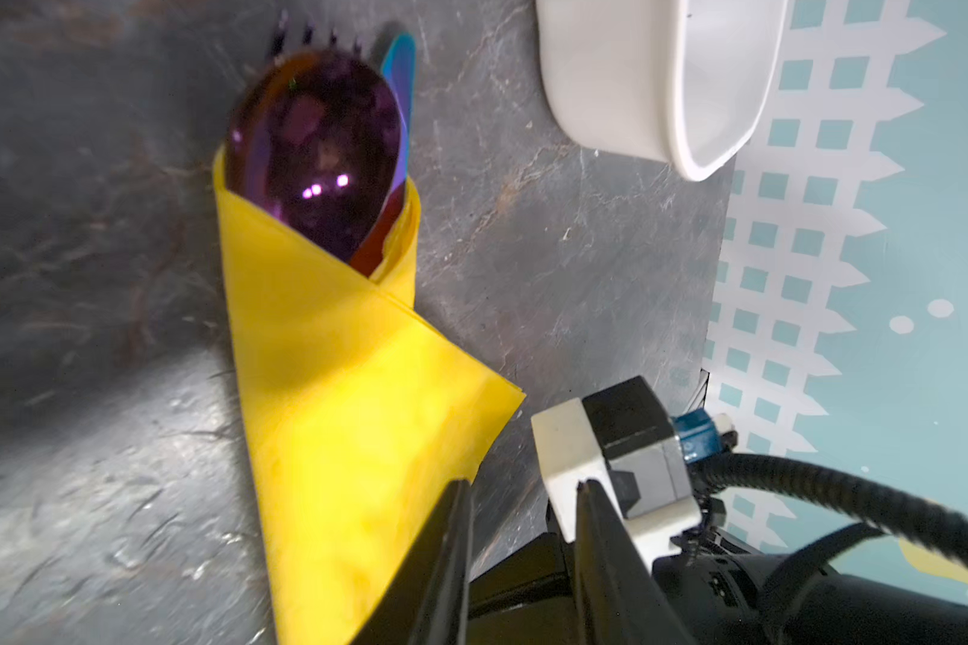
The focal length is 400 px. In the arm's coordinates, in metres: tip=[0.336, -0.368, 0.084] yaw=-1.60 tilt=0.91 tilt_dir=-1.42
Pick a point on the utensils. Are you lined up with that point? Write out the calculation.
Utensils: at (317, 137)
Where the gripper would land if it went straight down: (362, 399)
Offset right in the image ~ -0.009 m
Offset up in the image ~ 0.077 m
Image right, in the arm's axes = (cos(yaw), sin(yaw)) = (cos(-1.60), sin(-1.60)) = (-0.029, -1.000)
Image up, in the arm's axes = (-sin(yaw), cos(yaw)) = (1.000, -0.029)
Move = offset right * image right + offset up * image up = -0.009 * (-0.029, -1.000) + 0.077 * (1.000, -0.029) = (0.077, 0.007) m
Target = tip + move = (0.336, -0.368) + (0.077, 0.007) = (0.413, -0.361) m
Distance to move = sqrt(0.077**2 + 0.007**2) = 0.077 m
Lined up (within 0.02 m)? 0.077 >= 0.02, so no
